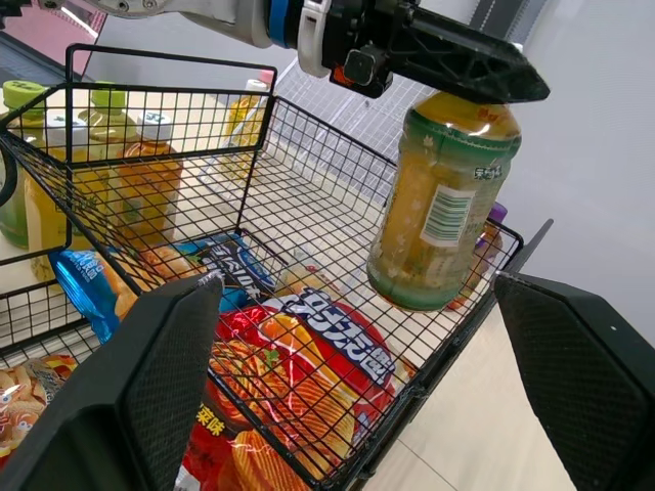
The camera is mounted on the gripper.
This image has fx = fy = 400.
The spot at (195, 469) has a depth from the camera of 24.9 centimeters.
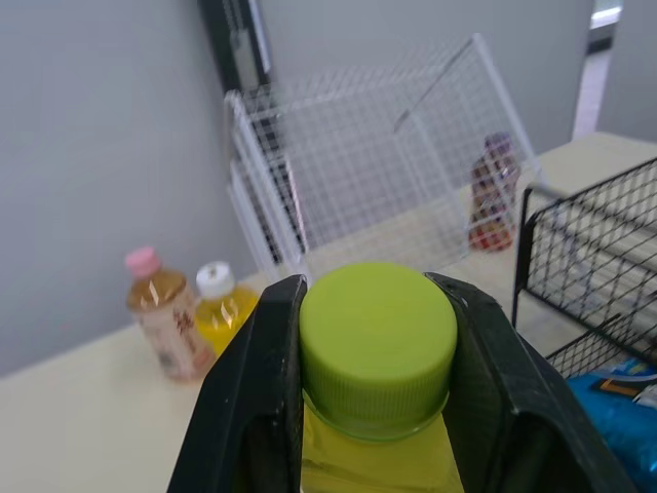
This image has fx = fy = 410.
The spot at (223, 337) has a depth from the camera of 34.6 centimeters.
